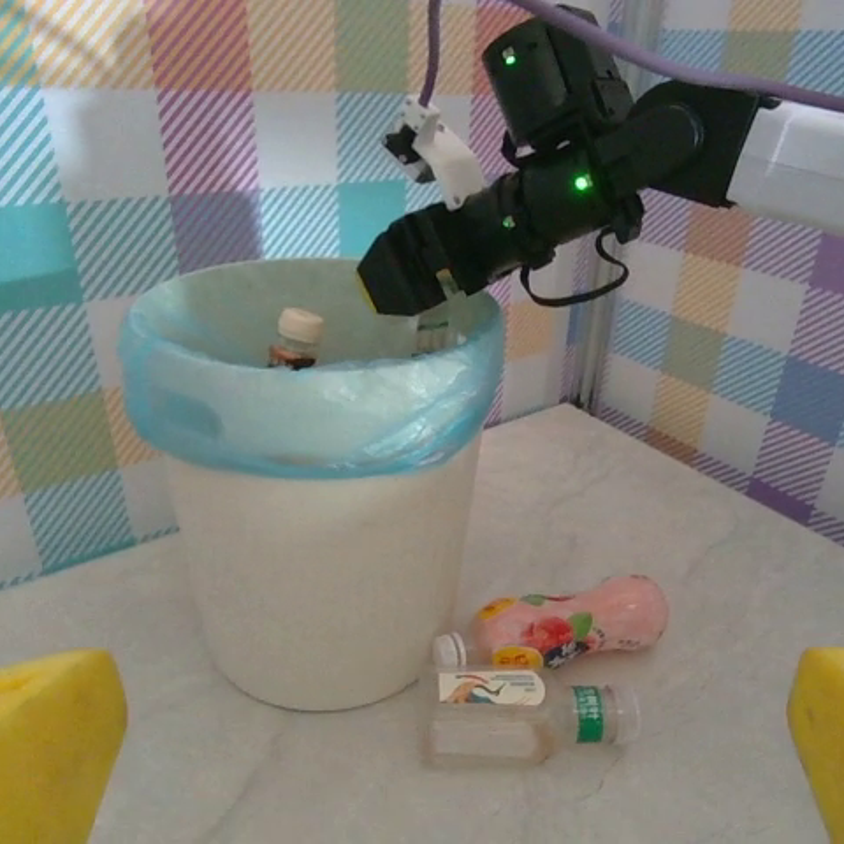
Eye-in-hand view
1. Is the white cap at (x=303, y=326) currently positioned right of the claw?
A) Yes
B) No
B
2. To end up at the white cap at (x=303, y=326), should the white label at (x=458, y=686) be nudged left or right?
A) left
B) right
A
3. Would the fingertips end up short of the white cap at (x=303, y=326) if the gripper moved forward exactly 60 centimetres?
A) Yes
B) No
B
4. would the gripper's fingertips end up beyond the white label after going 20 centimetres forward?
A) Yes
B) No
B
